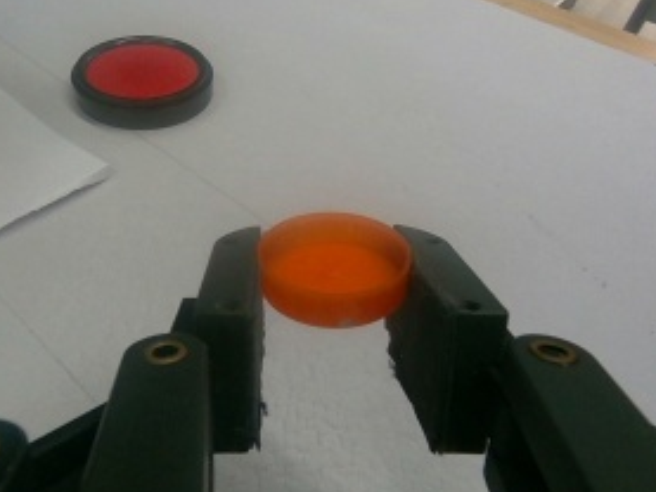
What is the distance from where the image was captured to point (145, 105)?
22.7cm

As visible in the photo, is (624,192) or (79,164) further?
(624,192)

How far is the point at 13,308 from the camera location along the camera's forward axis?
160mm

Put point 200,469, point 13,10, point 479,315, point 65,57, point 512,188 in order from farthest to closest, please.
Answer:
point 13,10 → point 65,57 → point 512,188 → point 479,315 → point 200,469

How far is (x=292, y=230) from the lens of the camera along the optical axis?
0.106 meters

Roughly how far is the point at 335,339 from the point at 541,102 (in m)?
0.204

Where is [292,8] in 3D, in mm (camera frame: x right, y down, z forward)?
(-25, -161, 345)

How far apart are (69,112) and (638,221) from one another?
0.867 ft

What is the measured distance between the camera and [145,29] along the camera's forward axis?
30.0 cm

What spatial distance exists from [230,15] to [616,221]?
0.251 m

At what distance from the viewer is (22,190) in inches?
7.71

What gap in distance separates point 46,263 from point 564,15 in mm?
447

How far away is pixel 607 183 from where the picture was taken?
25.3 centimetres

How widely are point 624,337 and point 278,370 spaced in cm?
12.3

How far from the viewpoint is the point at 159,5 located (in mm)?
323

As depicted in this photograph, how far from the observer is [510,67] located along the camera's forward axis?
12.72 inches

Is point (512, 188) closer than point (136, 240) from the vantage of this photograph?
No

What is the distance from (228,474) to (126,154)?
0.145 m

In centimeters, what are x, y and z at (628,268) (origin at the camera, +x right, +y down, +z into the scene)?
(11.9, 0.9, 21.6)

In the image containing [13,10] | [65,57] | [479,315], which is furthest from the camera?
[13,10]

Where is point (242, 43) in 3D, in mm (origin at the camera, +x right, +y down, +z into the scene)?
(-51, -121, 303)

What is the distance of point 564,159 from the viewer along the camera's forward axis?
26.3 cm

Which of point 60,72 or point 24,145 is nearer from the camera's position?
point 24,145
